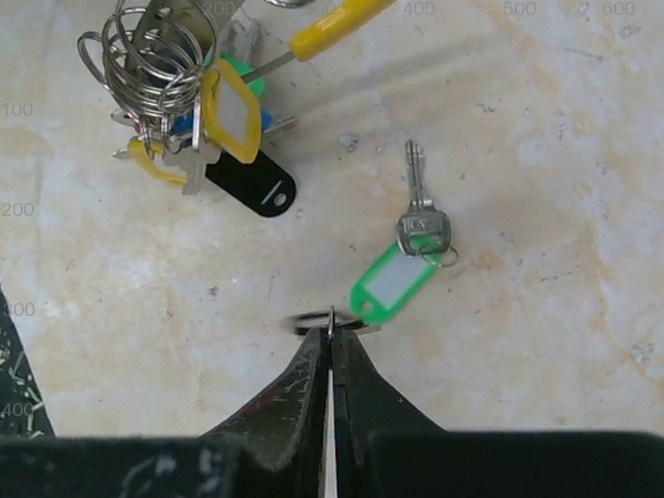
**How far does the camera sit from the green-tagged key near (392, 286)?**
Depth: 23.5 centimetres.

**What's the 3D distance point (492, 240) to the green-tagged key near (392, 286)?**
My estimate is 5.2 centimetres.

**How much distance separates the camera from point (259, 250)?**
The depth is 23.4 centimetres.

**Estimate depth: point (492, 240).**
Maybe 24.1 centimetres.

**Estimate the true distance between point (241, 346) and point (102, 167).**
About 9.9 centimetres.

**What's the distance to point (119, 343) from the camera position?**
Looks like 23.0 centimetres.

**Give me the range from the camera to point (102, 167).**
Somewhere near 23.3 centimetres.

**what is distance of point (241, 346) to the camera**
Depth: 23.2 centimetres.

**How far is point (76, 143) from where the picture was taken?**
Depth: 23.2 centimetres.

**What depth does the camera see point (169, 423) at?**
Depth: 23.0 centimetres.

